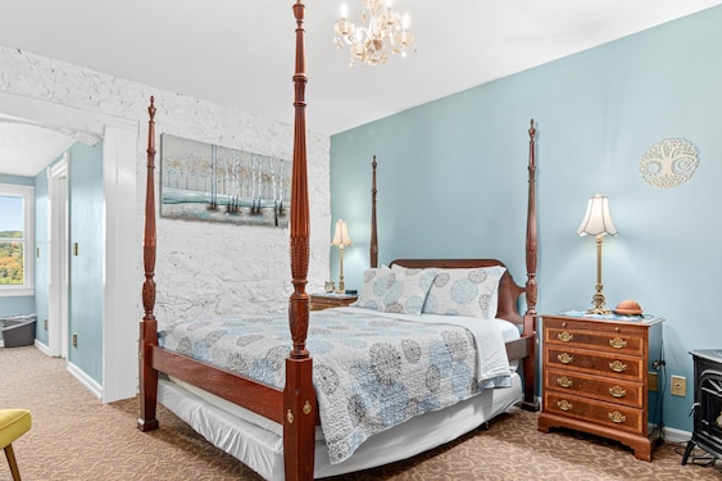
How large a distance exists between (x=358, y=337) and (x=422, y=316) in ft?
3.34

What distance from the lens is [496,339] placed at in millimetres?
2952

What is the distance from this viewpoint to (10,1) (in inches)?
101

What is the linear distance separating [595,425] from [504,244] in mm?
1462

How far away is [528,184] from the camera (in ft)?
11.6

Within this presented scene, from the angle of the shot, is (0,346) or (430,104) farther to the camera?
(0,346)

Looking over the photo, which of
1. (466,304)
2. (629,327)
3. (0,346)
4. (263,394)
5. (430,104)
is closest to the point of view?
(263,394)

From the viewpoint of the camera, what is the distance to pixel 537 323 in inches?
136

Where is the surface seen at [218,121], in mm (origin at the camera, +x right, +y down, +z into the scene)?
(-1371, -1145, 4311)

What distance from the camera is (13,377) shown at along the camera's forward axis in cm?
413

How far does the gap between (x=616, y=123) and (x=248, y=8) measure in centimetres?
252

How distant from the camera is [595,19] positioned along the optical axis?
2889mm

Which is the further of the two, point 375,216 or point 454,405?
point 375,216

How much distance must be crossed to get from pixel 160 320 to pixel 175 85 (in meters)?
2.02

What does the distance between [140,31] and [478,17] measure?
2.17 m

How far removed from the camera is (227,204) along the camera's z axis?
14.3 feet

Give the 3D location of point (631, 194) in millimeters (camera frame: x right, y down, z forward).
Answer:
(1783, -304, 3056)

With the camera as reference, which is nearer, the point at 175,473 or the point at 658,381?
the point at 175,473

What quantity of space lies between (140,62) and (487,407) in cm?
349

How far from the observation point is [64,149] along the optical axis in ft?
15.4

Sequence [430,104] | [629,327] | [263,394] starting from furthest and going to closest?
[430,104], [629,327], [263,394]

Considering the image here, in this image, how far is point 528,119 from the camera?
11.8ft

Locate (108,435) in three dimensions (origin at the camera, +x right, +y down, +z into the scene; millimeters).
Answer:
(-1609, 1241, 2812)
